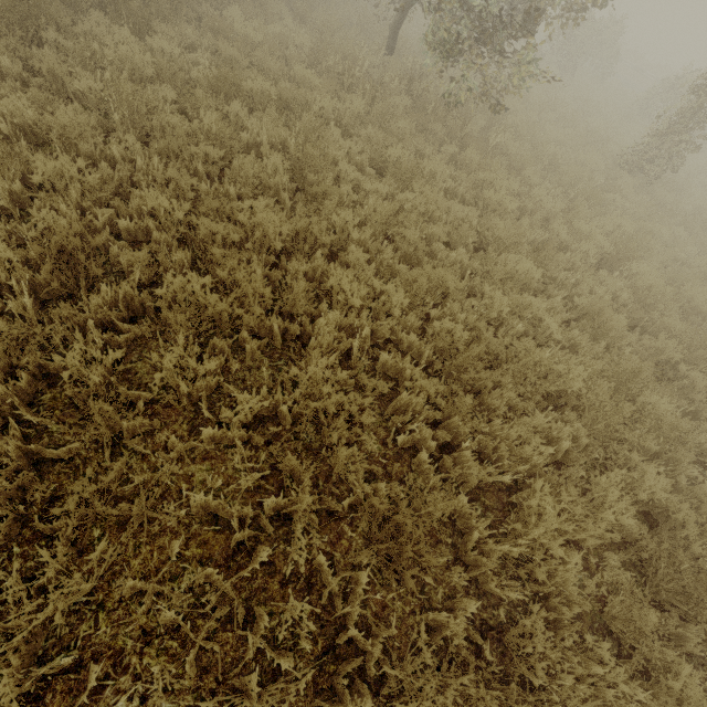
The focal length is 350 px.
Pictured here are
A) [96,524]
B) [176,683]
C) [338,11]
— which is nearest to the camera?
[176,683]

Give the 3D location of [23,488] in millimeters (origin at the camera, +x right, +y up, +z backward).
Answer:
(-2285, -938, -2449)

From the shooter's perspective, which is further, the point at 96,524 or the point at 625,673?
the point at 625,673

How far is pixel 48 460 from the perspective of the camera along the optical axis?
2668mm

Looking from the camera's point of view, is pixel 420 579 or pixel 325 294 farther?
pixel 325 294

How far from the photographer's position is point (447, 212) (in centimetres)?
623

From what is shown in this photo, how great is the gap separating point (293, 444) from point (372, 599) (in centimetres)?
140

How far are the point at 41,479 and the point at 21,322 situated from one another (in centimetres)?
137

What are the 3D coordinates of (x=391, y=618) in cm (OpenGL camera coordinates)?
(30, -205, -274)

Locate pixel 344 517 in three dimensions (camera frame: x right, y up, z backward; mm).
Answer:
(-82, -1427, -3074)

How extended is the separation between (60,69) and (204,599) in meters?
6.95

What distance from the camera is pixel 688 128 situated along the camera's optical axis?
989cm

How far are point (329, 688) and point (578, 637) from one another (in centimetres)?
224

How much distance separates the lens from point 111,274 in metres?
3.77

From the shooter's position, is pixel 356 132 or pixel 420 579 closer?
pixel 420 579

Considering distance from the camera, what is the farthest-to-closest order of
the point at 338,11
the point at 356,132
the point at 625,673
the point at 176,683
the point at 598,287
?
the point at 338,11 → the point at 356,132 → the point at 598,287 → the point at 625,673 → the point at 176,683

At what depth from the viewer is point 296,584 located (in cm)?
269

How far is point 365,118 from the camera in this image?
7.57 m

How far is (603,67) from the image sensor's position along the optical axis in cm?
2072

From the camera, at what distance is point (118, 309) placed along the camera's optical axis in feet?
10.7

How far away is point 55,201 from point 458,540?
515 cm

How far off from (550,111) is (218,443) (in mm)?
16658

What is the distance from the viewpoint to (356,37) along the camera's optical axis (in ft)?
35.9
